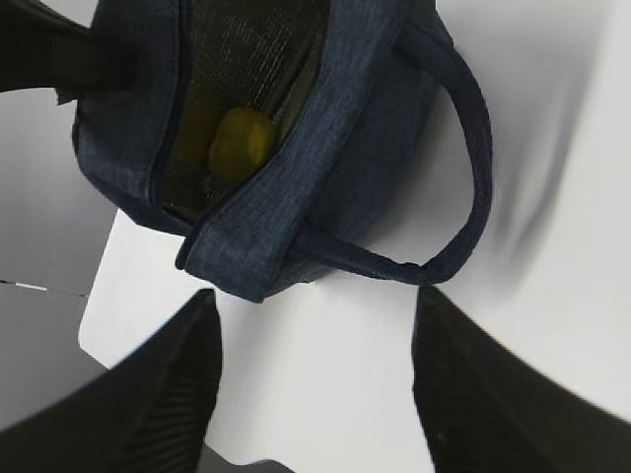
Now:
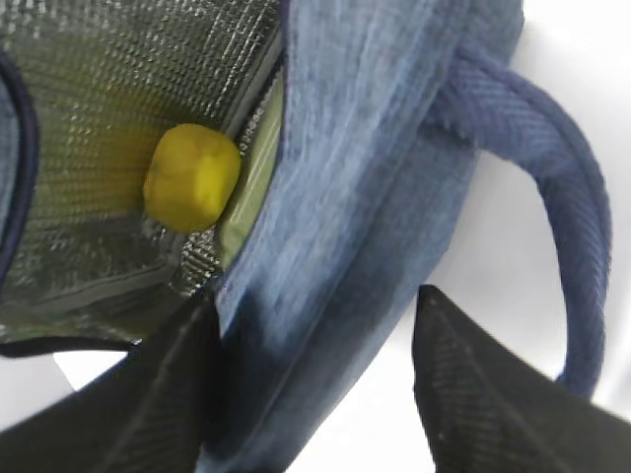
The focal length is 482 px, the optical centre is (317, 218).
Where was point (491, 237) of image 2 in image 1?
[453, 169]
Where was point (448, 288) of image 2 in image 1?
[426, 206]
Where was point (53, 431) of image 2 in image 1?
on the gripper
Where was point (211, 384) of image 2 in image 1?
on the gripper
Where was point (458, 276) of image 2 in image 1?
[433, 197]
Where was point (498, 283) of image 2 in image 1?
[458, 195]
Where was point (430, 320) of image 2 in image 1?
on the gripper
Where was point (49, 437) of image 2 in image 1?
on the gripper
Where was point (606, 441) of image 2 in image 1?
on the gripper
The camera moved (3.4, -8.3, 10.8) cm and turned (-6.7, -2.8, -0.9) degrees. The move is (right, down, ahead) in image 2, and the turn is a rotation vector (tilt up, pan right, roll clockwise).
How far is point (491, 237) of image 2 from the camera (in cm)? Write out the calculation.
In image 1: (453, 169)
Lens distortion: small
Corrected for the turn = (453, 169) rotated by (6.7, 2.8, 0.9) degrees = (483, 112)
Shift in y = 112 - 237 = -125 px
Pixels from centre = 112 - 218 = -106 px
Depth = (focal length * move down - pixels from centre * move ahead) / shift = (482 * (-8.3) - (-106) * 10.8) / (-125) = (-4000.6 - (-1144.8)) / (-125) = -2855.8 / (-125) = 22.8 cm
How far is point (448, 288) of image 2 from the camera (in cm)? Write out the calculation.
In image 1: (426, 206)
Lens distortion: small
Corrected for the turn = (426, 206) rotated by (6.7, 2.8, 0.9) degrees = (453, 151)
Shift in y = 151 - 288 = -137 px
Pixels from centre = 151 - 218 = -67 px
Depth = (focal length * move down - pixels from centre * move ahead) / shift = (482 * (-8.3) - (-67) * 10.8) / (-137) = (-4000.6 - (-723.6)) / (-137) = -3277 / (-137) = 23.9 cm
